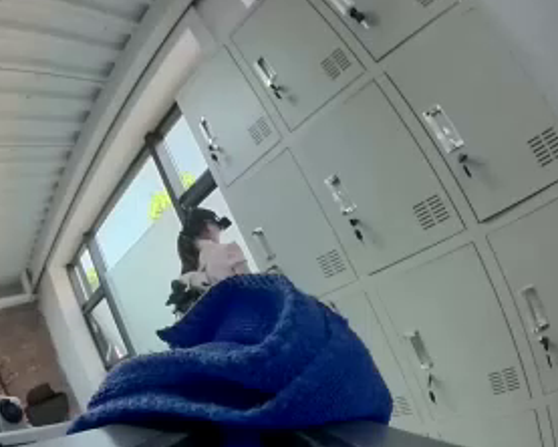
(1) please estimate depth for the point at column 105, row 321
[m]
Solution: 3.27 metres
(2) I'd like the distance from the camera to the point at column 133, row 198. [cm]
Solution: 271 centimetres
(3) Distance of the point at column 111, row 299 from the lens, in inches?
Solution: 118 inches
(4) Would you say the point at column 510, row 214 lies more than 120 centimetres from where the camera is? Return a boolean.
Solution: false
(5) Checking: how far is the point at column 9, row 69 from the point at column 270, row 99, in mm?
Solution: 1827 millimetres
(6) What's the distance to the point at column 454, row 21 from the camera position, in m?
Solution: 0.60 metres
